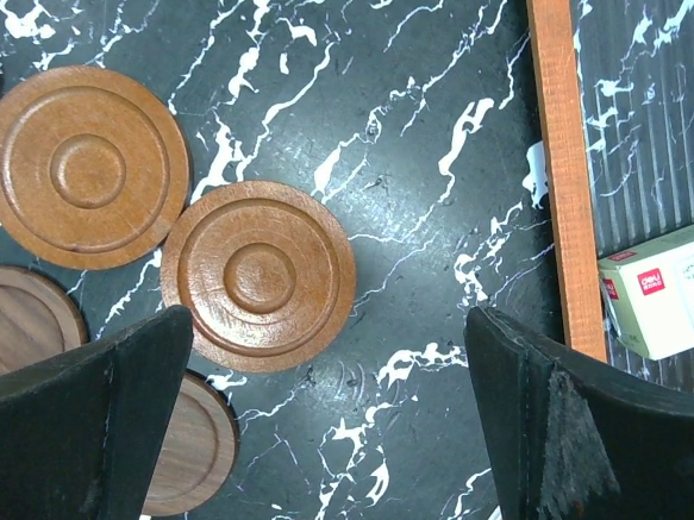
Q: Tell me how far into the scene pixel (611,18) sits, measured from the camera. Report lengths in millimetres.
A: 273 millimetres.
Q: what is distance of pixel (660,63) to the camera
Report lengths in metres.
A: 0.277 metres.
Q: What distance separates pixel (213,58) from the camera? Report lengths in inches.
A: 10.3 inches.
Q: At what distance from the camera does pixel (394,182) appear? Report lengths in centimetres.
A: 27.5 centimetres.
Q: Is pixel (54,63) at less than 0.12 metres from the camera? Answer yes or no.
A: No.
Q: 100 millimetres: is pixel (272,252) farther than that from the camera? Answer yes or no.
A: Yes.
